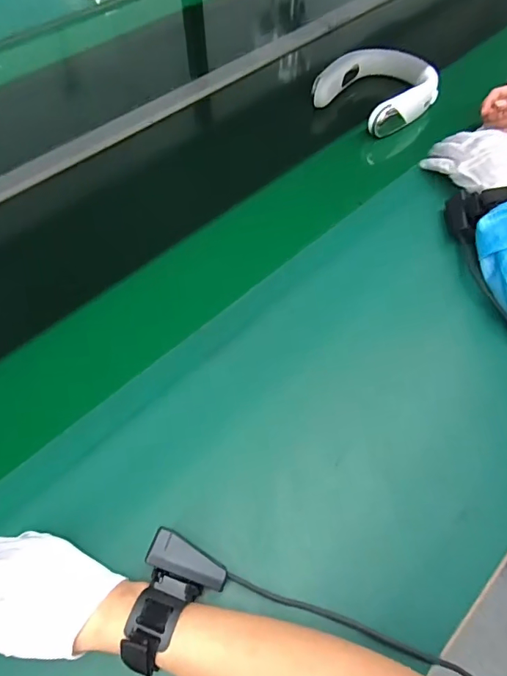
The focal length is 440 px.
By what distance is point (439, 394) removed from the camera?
0.487 metres

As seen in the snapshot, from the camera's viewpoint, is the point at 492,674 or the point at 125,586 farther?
the point at 492,674

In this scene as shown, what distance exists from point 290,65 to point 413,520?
6.131ft

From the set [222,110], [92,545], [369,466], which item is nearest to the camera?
[92,545]

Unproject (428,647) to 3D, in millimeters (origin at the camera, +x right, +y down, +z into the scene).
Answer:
(147, 261, 360)

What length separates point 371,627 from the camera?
37.2cm

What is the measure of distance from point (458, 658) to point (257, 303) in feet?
3.158

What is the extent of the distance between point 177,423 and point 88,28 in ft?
3.388

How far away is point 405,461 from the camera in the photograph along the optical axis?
442 mm

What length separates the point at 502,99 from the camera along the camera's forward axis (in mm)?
695

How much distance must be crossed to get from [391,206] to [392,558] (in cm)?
48.3

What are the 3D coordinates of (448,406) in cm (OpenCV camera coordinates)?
(21.4, 7.6, 48.1)

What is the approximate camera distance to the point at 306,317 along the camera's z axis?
530 mm

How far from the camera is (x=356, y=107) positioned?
0.859 metres

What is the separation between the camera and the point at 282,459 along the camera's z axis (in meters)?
0.455

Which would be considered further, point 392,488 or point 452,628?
point 392,488

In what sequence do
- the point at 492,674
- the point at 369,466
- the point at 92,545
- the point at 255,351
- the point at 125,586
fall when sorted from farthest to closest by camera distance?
the point at 492,674, the point at 255,351, the point at 369,466, the point at 92,545, the point at 125,586

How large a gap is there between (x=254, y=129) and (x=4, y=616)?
1542 mm

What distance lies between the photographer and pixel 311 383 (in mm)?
491

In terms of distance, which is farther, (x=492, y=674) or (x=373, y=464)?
(x=492, y=674)

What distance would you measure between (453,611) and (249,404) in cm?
26.4

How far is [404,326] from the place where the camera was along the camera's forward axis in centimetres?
52.7

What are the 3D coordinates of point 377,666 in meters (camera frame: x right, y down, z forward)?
(0.088, 0.233, 0.302)
